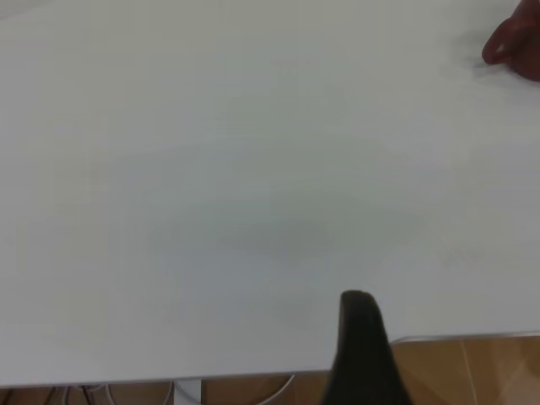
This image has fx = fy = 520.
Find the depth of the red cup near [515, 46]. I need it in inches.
20.8 inches
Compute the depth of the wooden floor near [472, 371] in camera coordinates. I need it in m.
1.363 meters
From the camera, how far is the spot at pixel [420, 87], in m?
0.553 meters
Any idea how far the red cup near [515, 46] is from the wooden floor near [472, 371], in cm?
105.8 centimeters
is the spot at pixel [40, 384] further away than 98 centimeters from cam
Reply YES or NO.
NO
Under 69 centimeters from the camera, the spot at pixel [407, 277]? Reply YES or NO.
YES
